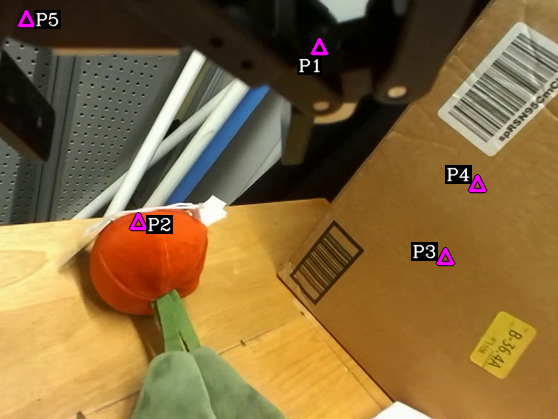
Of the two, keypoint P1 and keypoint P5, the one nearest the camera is keypoint P5.
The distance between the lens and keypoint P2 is 285 mm.
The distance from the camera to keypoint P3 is 345 mm.
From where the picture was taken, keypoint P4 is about 325 mm away.
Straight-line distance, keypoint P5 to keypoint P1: 71 mm.
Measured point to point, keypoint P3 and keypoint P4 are 62 mm apart.
